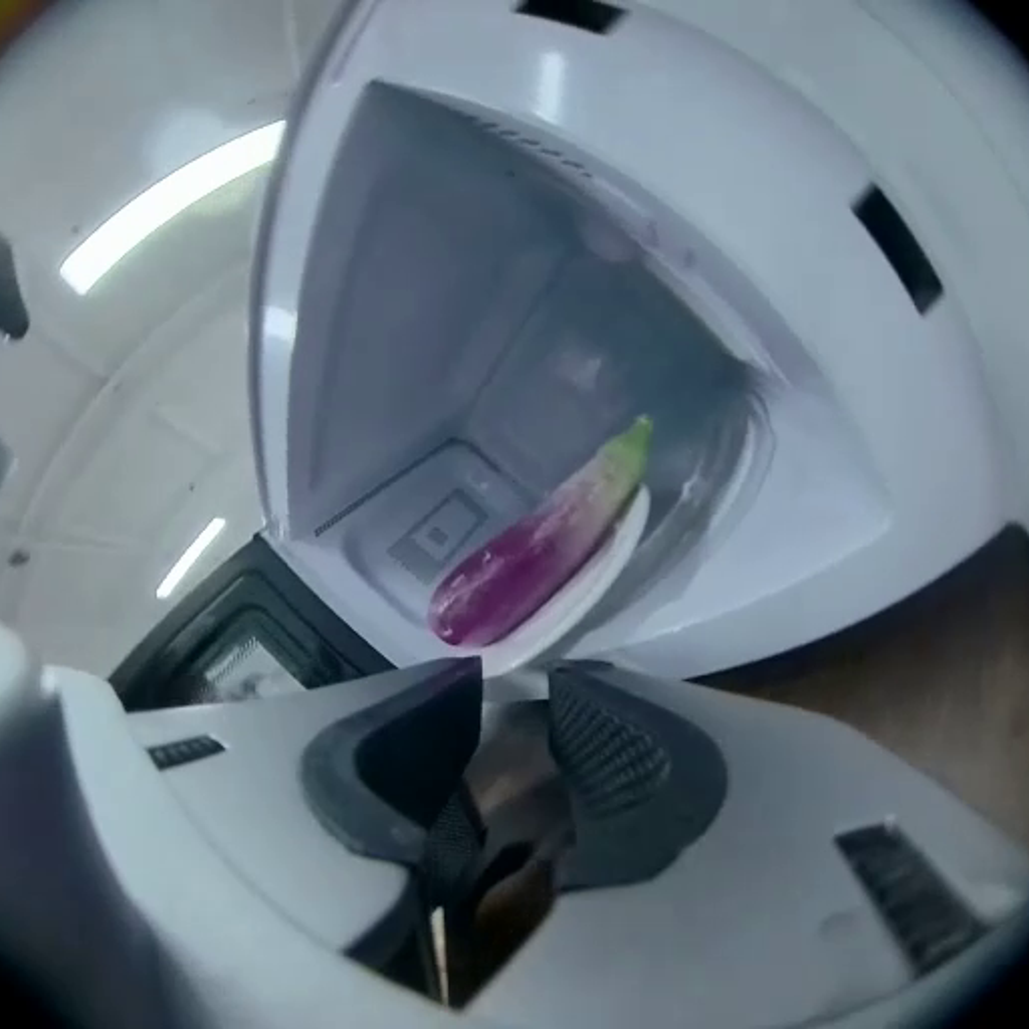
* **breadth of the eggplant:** 36 mm.
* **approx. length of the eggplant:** 139 mm.
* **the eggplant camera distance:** 146 mm.
